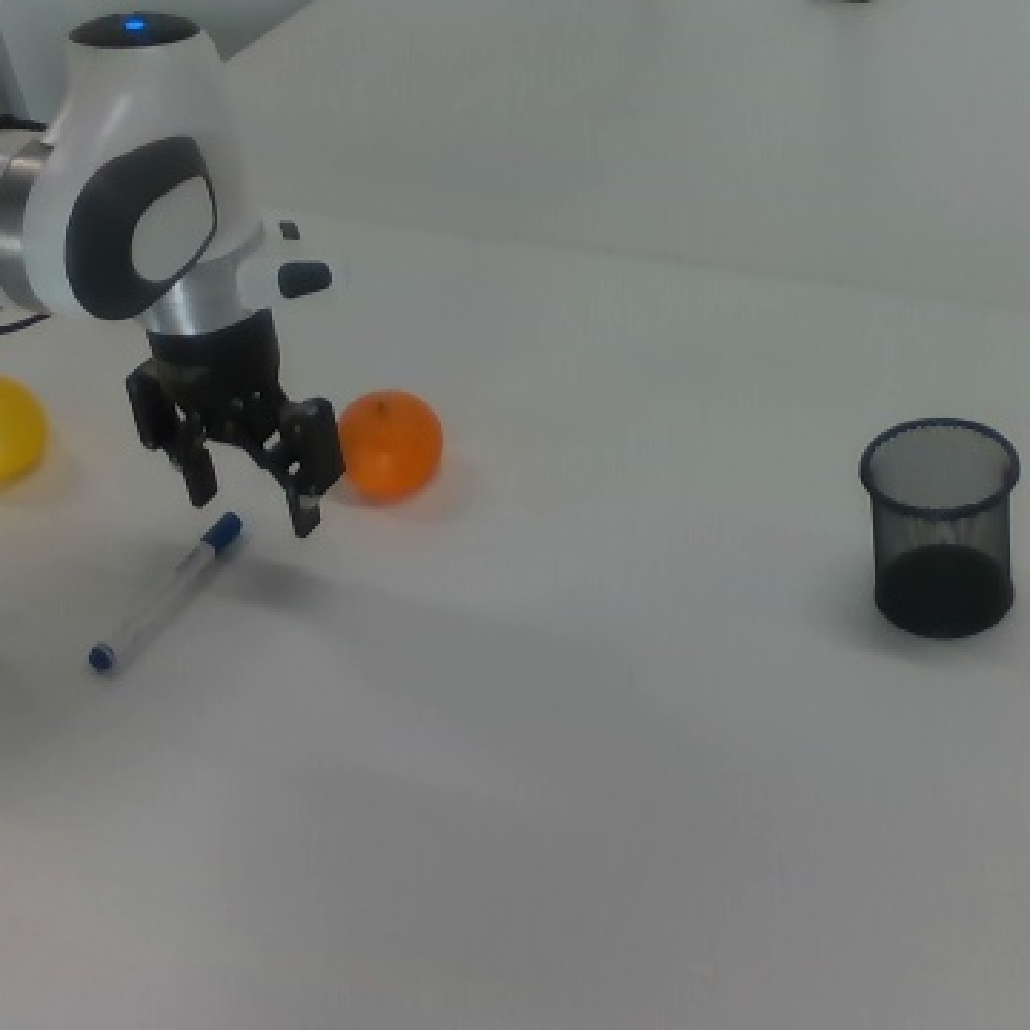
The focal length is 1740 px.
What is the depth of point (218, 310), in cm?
101.0
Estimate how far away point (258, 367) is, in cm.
105.4
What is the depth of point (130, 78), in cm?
91.6
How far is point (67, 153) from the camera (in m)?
0.890
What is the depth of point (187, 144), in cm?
93.6
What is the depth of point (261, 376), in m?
1.058
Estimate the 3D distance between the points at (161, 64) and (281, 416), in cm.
24.5
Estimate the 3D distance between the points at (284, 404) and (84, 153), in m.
0.237
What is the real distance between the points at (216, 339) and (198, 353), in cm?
1.3
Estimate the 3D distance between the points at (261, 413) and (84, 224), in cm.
22.5
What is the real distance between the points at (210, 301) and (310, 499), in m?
0.169
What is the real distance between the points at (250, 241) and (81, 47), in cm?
14.9
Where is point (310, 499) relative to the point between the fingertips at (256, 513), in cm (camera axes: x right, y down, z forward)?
4.2, -1.3, -3.5
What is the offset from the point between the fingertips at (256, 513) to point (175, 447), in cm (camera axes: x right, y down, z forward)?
-4.8, -4.5, -2.2
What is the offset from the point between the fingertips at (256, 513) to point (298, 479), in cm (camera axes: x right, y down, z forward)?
3.8, -2.7, -5.3
